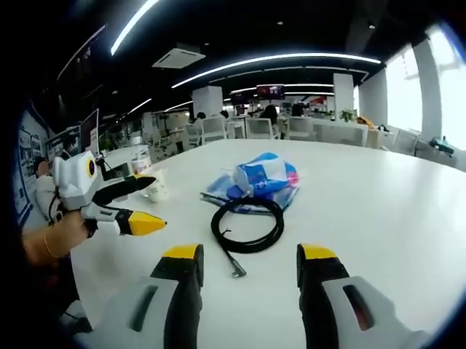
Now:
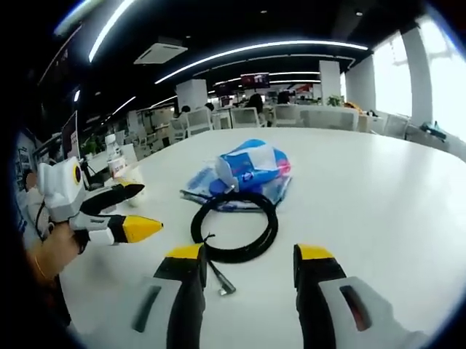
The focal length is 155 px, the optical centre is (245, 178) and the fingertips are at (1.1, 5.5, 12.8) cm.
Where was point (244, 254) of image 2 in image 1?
[254, 246]
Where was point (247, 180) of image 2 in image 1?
[260, 188]
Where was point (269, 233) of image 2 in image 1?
[276, 232]
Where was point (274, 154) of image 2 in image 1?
[285, 167]
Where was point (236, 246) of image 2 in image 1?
[248, 240]
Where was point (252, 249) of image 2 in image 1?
[261, 243]
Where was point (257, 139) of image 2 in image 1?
[271, 153]
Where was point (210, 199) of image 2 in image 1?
[228, 202]
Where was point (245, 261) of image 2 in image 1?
[255, 252]
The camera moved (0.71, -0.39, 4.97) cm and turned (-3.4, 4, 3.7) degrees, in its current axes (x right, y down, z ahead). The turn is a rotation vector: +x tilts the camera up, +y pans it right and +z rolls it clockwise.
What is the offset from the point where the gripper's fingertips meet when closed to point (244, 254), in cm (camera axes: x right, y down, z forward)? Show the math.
Match in image 1: (254, 246)
Lens distortion: small
With the camera's turn undone = (254, 246) rotated by (3.4, -4, -3.7) degrees = (247, 235)
Parallax in y = 235 − 254 = -19 px
Pixels from centre = 235 − 178 = 57 px
Depth = (focal length × move down − pixels from centre × move ahead) ÷ parallax = (155 × (-0.39) − 57 × 4.97) ÷ (-19) = (-60.45 − 283.29) ÷ (-19) = -343.74 ÷ (-19) = 18.1 cm
Right of the camera ≈ -0.1 cm
Down from the camera ≈ 9.8 cm
From the fingertips = (right, down, depth) − fingertips = (-0.1, 9.8, 18.1) − (1.1, 5.5, 12.8) = (-1.2, 4.3, 5.3) cm
Between the fingers? no
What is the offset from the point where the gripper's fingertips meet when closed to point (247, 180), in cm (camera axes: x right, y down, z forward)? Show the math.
Match in image 1: (260, 188)
Lens distortion: small
With the camera's turn undone = (260, 188) rotated by (3.4, -4, -3.7) degrees = (249, 178)
Parallax in x = 249 − 247 = 2 px, too small to triangulate
Estimated depth ≈ 27.8 cm
Right of the camera ≈ 0.3 cm
Down from the camera ≈ 0.5 cm
From the fingertips = (right, down, depth) − fingertips = (0.3, 0.5, 27.8) − (1.1, 5.5, 12.8) = (-0.8, -5.0, 15.0) cm
Between the fingers? no
